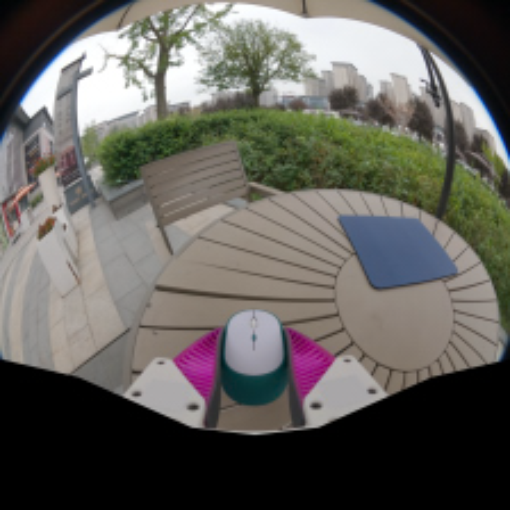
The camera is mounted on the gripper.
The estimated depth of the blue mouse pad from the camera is 30.0 cm.
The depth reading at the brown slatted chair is 77.3 cm.
